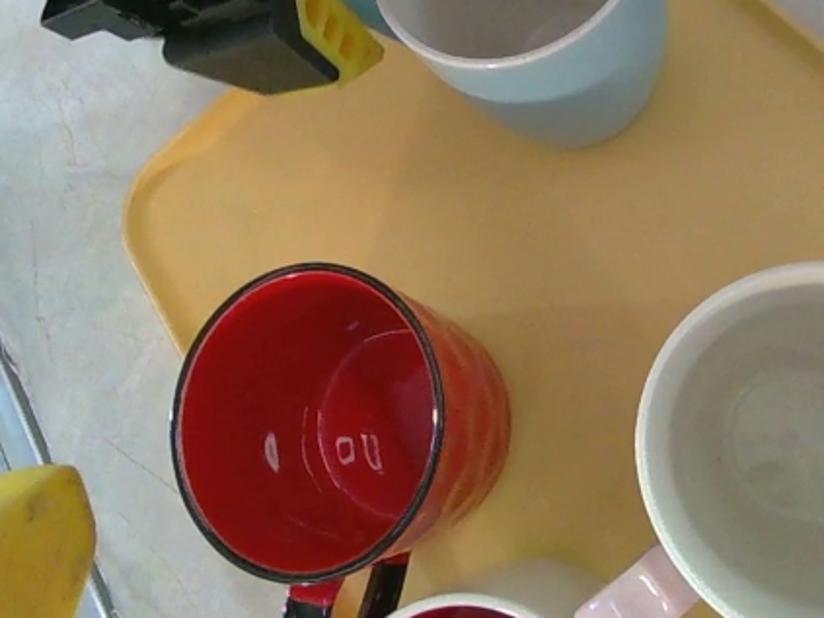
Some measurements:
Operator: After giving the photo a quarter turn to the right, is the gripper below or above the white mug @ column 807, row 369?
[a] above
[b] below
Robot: a
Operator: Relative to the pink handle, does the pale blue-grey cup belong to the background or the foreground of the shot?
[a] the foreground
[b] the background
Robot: b
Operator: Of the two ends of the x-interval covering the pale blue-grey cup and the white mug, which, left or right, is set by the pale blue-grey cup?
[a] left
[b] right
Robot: a
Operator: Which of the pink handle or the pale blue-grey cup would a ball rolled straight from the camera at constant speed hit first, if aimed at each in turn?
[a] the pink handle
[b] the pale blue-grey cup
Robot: a
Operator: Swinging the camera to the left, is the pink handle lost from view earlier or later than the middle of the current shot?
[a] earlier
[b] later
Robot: a
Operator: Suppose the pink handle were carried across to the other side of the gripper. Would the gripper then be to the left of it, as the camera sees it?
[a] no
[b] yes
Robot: a
